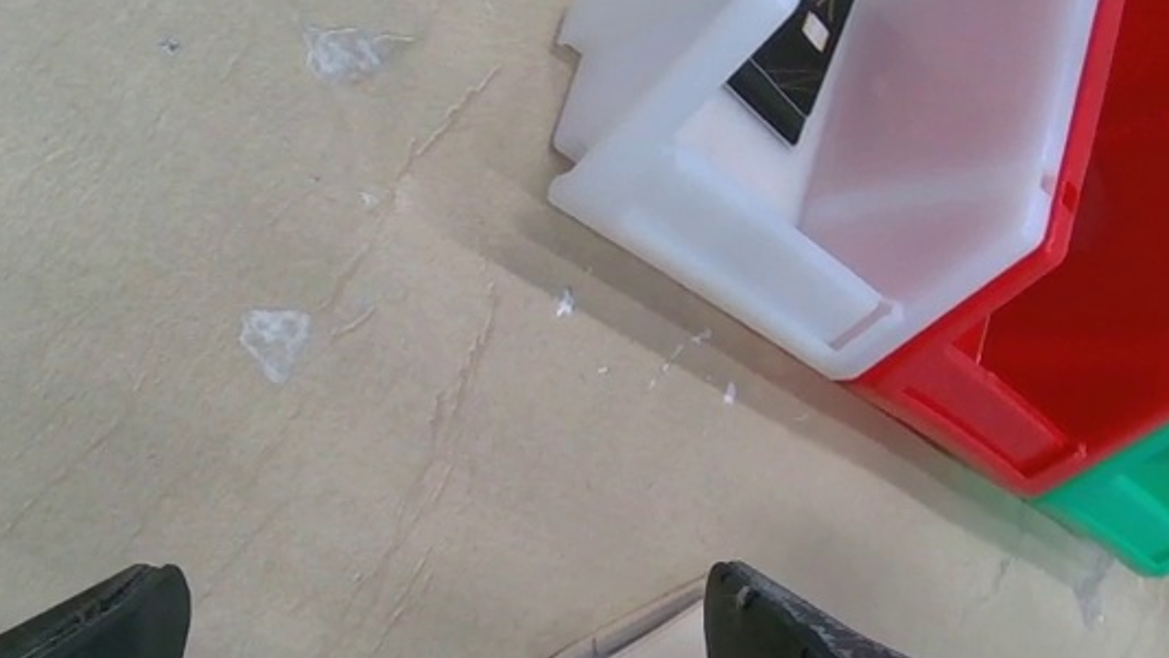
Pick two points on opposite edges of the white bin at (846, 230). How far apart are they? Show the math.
Actual size ≈ 13.6 cm
Opposite edges: (563, 108), (1065, 142)
Size in pixels = √((1065 − 563)² + (142 − 108)²) = 503 px
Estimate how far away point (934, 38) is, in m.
0.292
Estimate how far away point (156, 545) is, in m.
0.202
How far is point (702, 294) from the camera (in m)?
0.251
